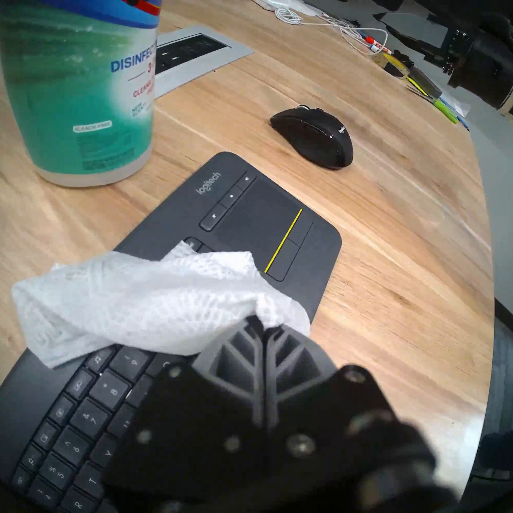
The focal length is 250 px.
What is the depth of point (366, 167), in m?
0.32
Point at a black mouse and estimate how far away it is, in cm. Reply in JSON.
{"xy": [314, 132], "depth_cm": 26.6}
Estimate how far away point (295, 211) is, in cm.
22.3
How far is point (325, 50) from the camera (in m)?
0.51
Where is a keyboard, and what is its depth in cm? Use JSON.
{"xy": [68, 453], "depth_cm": 9.5}
